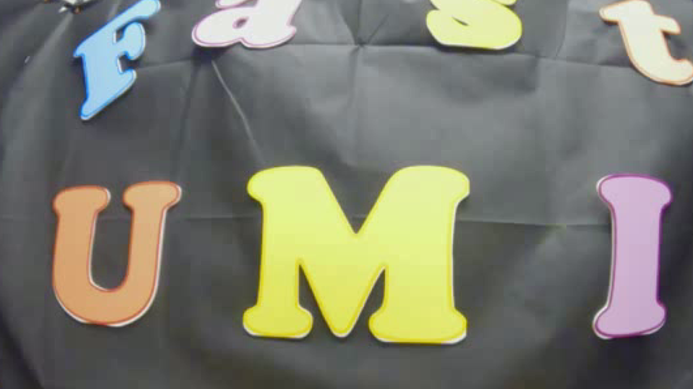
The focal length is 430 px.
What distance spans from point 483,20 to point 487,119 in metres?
0.267

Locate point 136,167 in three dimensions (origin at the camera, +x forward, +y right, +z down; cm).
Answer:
(70.1, -38.2, -7.4)

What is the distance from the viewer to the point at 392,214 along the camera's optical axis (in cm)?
62.5

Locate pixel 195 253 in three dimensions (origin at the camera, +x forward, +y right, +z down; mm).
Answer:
(644, -247, 99)

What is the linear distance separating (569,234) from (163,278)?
26.12 inches

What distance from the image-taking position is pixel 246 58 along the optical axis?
73.3cm

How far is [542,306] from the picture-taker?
559 mm

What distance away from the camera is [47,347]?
0.625 metres

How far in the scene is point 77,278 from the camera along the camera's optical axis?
66.0 cm

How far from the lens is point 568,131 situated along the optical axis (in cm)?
65.1

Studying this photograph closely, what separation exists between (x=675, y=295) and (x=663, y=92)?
0.462 m

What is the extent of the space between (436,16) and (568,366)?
2.467 feet

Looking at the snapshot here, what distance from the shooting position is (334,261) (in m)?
0.612

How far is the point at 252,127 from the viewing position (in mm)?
694

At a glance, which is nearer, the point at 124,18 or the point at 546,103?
the point at 546,103

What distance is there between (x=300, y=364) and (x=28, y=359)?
2.010 ft

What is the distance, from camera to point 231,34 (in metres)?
0.759

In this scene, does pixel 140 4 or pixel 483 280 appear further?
pixel 140 4

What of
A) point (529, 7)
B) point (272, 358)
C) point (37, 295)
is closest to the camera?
point (272, 358)

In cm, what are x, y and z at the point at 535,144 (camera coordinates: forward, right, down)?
(64.8, 30.9, -10.8)

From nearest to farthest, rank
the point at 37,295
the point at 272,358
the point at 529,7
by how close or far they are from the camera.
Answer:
the point at 272,358
the point at 37,295
the point at 529,7

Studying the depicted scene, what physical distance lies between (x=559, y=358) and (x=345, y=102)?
0.582 meters

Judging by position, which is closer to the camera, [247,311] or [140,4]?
[247,311]
